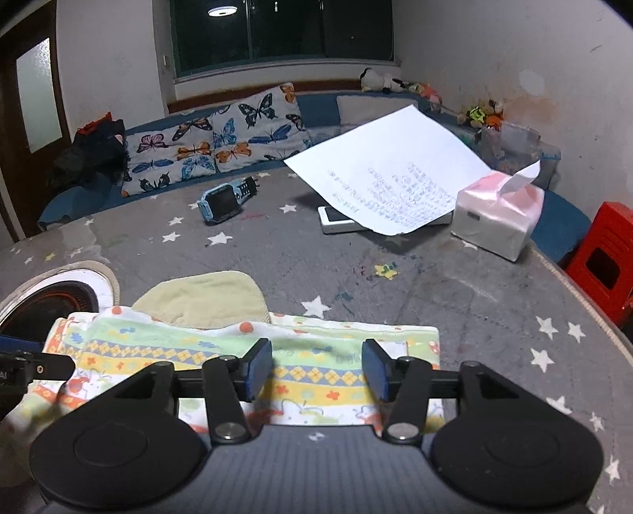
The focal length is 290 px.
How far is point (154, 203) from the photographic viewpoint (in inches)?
17.13

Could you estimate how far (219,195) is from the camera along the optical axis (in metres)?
0.345

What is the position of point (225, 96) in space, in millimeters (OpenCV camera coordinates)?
(-681, -1320, 1829)

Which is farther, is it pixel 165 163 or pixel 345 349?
pixel 165 163

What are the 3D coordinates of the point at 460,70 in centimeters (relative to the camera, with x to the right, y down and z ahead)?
(104.6, -148.3, 157.5)

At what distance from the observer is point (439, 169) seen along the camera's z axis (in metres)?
0.369

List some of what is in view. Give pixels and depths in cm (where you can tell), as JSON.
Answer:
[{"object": "blue watch", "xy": [226, 198], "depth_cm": 35.2}, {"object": "red stool", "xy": [601, 261]}, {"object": "plain yellow-green cloth", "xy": [202, 297], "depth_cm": 22.2}, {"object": "pink tissue pack", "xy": [499, 214], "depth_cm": 25.3}]

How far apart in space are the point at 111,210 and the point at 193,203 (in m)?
0.195

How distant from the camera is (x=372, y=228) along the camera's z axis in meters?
0.293

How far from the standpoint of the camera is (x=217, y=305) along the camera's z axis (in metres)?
0.212

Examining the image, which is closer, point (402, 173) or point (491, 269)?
point (491, 269)

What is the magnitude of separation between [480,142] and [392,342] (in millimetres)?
1697

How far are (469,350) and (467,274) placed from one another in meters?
0.092

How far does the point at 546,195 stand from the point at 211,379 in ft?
5.519

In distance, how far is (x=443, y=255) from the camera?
0.911 ft

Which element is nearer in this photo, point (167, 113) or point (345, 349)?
point (345, 349)

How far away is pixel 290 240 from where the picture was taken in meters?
0.310

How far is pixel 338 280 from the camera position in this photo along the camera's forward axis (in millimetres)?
256
